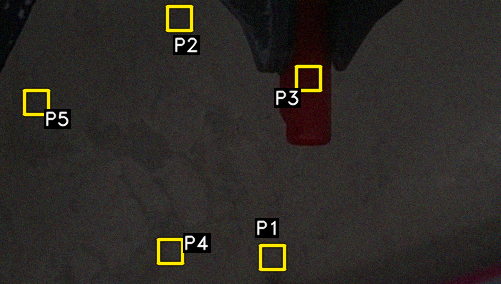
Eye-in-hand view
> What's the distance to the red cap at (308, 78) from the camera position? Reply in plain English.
About 139 millimeters from the camera.
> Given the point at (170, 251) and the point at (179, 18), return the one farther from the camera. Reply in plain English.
That would be the point at (170, 251).
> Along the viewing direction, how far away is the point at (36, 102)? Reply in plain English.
Roughly 326 millimeters.
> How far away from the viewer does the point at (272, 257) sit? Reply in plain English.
That's 329 millimeters.
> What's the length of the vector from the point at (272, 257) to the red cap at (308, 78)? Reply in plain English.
Close to 205 millimeters.
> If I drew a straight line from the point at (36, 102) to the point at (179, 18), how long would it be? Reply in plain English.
It comes to 103 millimeters.
